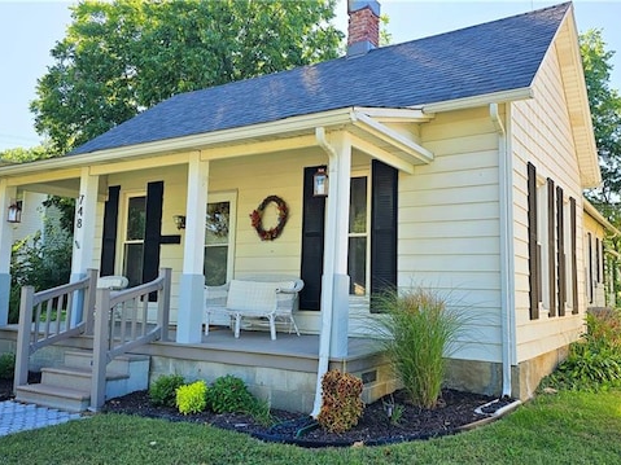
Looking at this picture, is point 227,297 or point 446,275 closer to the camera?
point 446,275

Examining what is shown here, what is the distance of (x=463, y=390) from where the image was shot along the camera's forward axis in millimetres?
5115

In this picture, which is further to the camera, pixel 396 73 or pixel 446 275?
pixel 396 73

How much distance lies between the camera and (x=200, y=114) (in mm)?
8235

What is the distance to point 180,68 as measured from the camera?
1576 centimetres

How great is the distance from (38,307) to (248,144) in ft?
9.87

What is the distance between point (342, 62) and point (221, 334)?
4.96 metres

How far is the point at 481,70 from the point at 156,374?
4.88 metres

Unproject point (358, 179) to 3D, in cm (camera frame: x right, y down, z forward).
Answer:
(58, -64, 623)

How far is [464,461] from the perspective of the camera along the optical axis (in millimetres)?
3358

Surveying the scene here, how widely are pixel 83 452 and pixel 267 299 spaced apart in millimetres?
2839

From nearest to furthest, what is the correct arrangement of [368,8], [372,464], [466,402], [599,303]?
[372,464]
[466,402]
[368,8]
[599,303]

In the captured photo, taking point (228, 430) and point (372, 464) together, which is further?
point (228, 430)

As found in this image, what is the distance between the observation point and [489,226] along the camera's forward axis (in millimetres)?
5138

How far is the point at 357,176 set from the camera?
20.4ft

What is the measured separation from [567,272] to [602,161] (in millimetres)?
17874

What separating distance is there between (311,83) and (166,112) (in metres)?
3.13

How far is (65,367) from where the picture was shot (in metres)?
5.93

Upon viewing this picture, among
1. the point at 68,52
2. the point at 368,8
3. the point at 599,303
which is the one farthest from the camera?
the point at 68,52

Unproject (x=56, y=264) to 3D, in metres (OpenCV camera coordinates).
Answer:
(-5.96, 0.76, 12.74)

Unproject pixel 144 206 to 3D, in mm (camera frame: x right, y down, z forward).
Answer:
(-2606, -410, 8428)

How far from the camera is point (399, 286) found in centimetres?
567

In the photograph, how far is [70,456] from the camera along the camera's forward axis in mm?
3617
